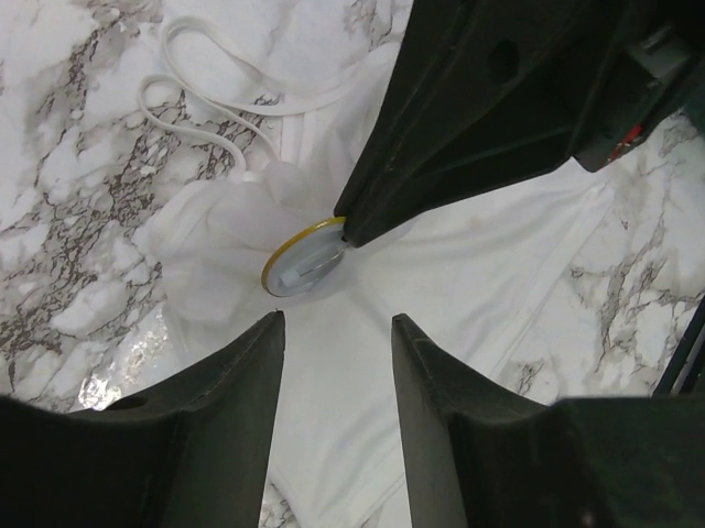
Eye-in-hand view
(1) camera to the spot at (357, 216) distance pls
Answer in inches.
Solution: Around 5.7 inches.
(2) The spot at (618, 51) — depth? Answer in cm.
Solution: Around 9.9 centimetres.
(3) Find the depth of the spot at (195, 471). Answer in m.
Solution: Roughly 0.069 metres.
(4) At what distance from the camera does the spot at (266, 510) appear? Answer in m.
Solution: Maybe 0.255 metres.
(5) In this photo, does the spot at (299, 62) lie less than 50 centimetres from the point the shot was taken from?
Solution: Yes.
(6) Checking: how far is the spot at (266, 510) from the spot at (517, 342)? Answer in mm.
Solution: I get 204 millimetres.
